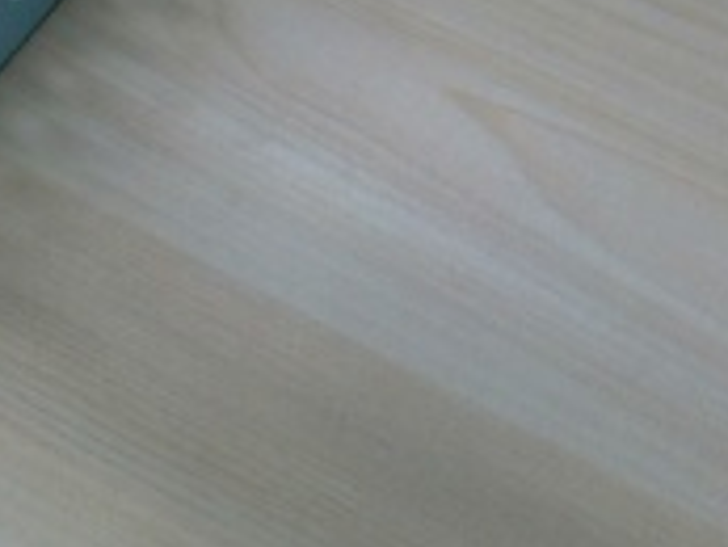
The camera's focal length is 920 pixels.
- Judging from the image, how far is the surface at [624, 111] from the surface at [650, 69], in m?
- About 0.015 m.
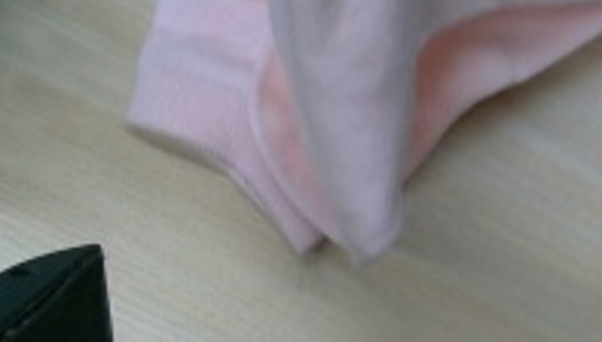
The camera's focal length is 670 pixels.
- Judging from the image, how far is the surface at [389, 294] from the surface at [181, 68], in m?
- About 0.086 m.
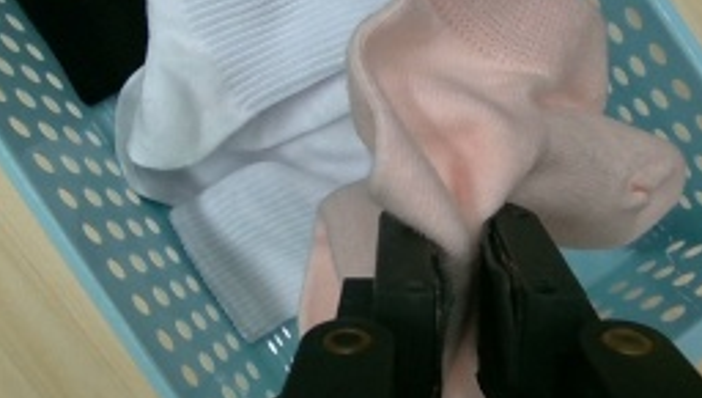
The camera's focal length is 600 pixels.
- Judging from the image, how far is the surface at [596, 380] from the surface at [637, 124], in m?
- About 0.208 m.
